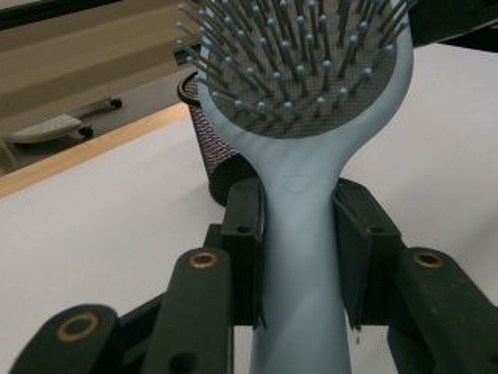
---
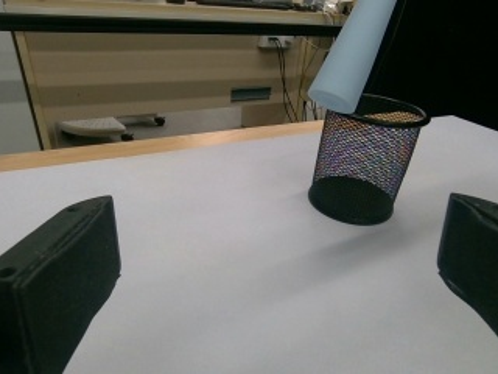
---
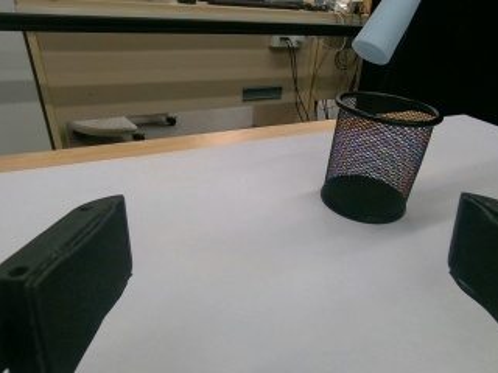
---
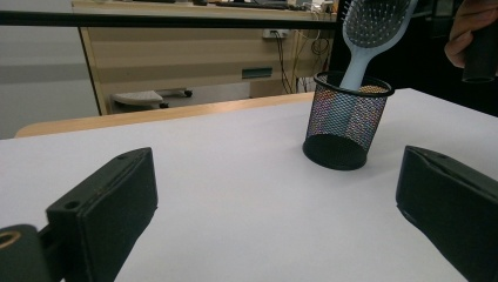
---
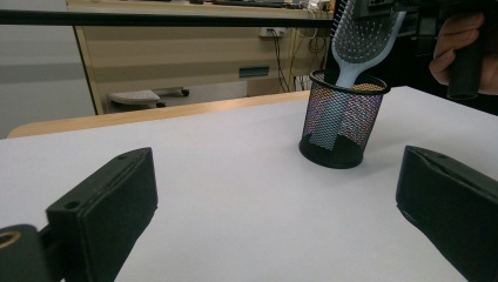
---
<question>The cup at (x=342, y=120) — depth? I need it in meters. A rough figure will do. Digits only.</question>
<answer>0.28</answer>
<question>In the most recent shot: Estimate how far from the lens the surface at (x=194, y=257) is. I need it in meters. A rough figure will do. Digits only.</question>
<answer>0.19</answer>
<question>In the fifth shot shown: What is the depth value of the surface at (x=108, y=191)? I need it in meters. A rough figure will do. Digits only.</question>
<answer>0.06</answer>
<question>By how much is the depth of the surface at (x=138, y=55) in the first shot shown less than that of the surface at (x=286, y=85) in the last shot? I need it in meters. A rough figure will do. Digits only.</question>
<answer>0.34</answer>
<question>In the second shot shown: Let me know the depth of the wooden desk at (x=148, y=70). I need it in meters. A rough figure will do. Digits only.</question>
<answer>1.35</answer>
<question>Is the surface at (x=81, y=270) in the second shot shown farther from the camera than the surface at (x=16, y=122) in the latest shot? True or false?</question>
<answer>False.</answer>
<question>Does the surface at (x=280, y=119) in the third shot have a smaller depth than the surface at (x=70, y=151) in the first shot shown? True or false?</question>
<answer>False.</answer>
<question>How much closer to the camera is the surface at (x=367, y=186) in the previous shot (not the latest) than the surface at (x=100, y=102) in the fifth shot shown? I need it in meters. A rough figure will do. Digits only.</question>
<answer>0.99</answer>
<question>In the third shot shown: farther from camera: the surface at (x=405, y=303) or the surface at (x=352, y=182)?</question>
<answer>surface at (x=352, y=182)</answer>
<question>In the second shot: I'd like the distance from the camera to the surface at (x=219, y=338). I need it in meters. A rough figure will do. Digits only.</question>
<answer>0.19</answer>
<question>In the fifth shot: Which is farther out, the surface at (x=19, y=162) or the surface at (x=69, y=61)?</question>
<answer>surface at (x=69, y=61)</answer>
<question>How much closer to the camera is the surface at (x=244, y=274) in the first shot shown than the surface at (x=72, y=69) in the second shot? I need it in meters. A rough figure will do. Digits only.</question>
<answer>1.14</answer>
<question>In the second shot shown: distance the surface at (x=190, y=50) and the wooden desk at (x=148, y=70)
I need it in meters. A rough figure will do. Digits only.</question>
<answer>0.19</answer>
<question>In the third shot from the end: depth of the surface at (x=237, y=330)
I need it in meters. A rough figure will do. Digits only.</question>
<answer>0.20</answer>
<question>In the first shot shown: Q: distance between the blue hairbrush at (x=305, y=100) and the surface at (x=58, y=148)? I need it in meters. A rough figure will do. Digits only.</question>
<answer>1.91</answer>
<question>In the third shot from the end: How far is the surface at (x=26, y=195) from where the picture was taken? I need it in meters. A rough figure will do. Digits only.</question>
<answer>0.31</answer>
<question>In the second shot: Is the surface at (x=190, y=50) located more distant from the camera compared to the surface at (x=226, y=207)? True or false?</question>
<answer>True.</answer>
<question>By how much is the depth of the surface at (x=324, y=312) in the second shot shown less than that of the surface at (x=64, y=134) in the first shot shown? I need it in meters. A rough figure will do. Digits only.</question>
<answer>1.56</answer>
